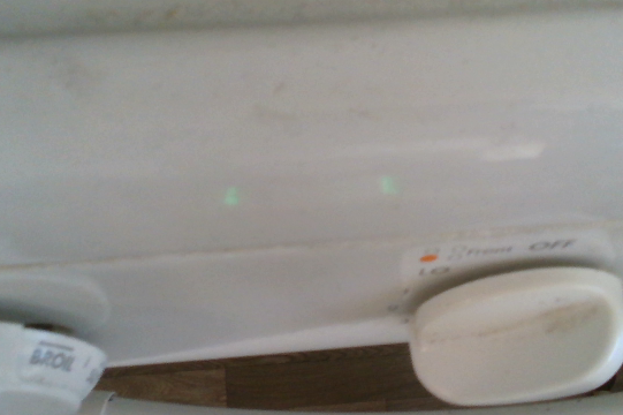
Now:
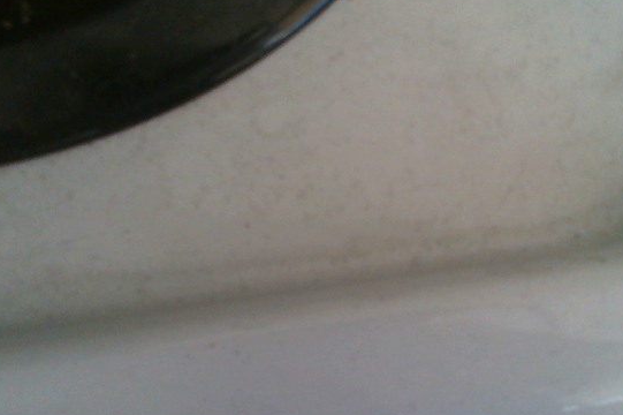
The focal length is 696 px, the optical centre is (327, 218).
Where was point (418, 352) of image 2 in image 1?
[520, 60]
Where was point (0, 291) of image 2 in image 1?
[195, 4]
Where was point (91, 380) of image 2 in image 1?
[265, 56]
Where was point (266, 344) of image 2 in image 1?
[397, 42]
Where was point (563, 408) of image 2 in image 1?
out of view
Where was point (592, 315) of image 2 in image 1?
out of view
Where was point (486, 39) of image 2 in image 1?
out of view
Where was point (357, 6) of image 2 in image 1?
out of view
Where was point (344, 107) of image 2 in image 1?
out of view
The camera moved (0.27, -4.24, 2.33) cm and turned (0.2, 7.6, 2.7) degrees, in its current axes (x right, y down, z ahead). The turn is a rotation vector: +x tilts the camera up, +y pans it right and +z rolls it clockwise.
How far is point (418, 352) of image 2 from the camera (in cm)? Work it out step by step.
In image 1: (520, 60)
Lens distortion: small
With the camera's turn undone = (520, 60) rotated by (-0.2, -7.6, -2.7) degrees = (416, 60)
Parallax in y = 60 - 352 = -292 px
Pixels from centre = 60 - 218 = -158 px
Depth = (focal length * move down - pixels from centre * move ahead) / parallax = (696 * (-4.24) - (-158) * 2.33) / (-292) = (-2951.04 - (-368.14)) / (-292) = -2582.9 / (-292) = 8.8 cm
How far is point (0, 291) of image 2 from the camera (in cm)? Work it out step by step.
In image 1: (195, 4)
Lens distortion: small
With the camera's turn undone = (195, 4) rotated by (-0.2, -7.6, -2.7) degrees = (86, 8)
Parallax in y = 8 - 291 = -283 px
Pixels from centre = 8 - 218 = -210 px
Depth = (focal length * move down - pixels from centre * move ahead) / parallax = (696 * (-4.24) - (-210) * 2.33) / (-283) = (-2951.04 - (-489.3)) / (-283) = -2461.74 / (-283) = 8.7 cm
